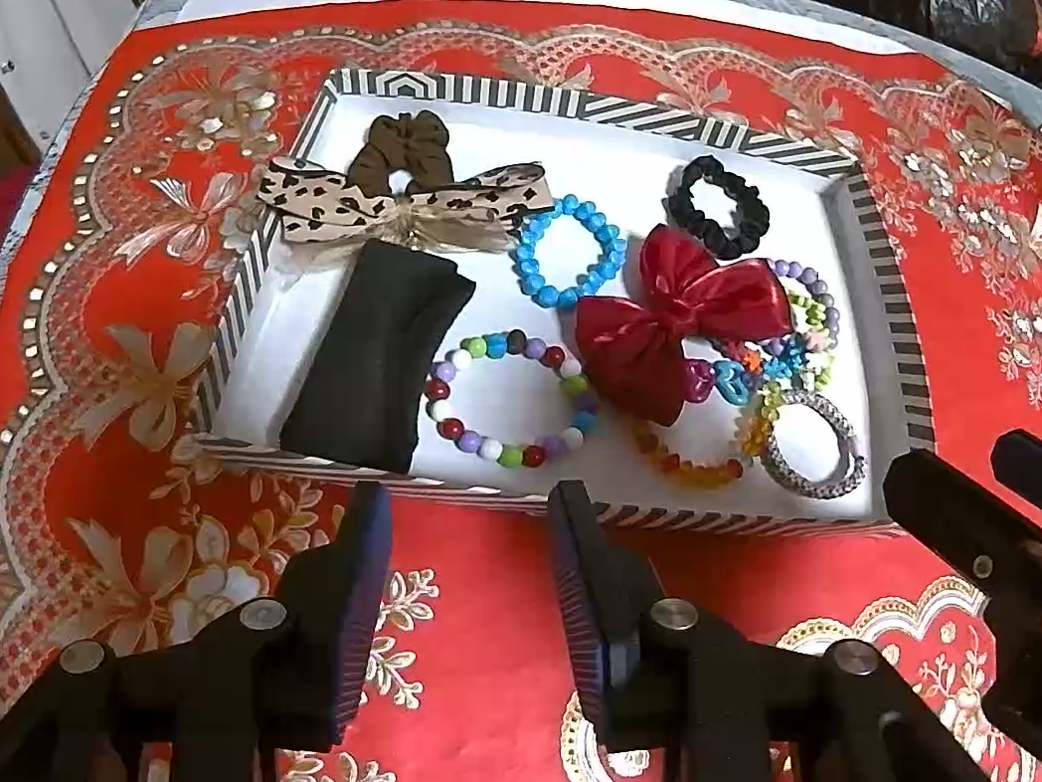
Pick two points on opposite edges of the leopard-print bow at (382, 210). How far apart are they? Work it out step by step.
Real span ≈ 12.4 cm
Opposite edges: (271, 208), (526, 213)
Apparent span = √((526 - 271)² + (213 - 208)²) = 255 px
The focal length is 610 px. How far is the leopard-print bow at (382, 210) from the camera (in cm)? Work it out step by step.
Depth = focal length × real span / apparent span = 610 × 12.4 / 255 = 29.7 cm
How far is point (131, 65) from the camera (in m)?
0.389
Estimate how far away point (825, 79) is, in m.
0.422
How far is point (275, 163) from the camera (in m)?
0.249
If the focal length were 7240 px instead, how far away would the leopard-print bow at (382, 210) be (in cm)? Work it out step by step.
Depth = focal length × real span / apparent span = 7240 × 12.4 / 255 = 352.1 cm
